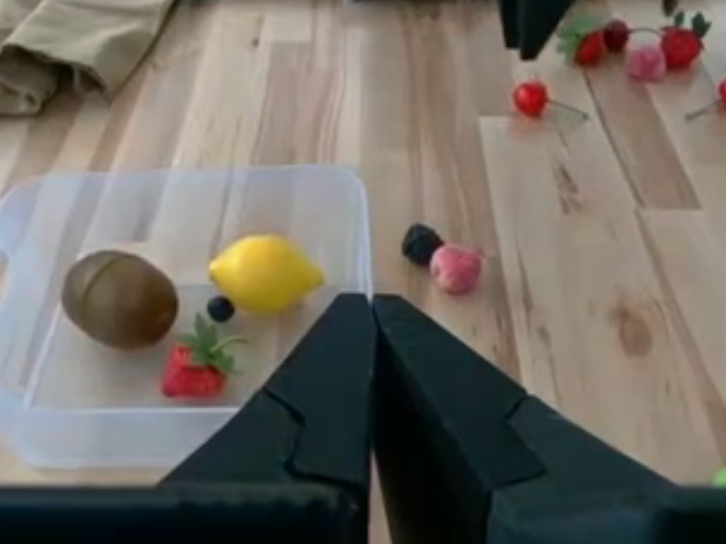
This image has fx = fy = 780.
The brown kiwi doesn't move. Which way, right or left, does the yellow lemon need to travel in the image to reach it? left
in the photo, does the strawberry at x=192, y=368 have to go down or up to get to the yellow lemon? up
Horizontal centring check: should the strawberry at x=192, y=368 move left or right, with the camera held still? right
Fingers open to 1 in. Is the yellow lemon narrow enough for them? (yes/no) no
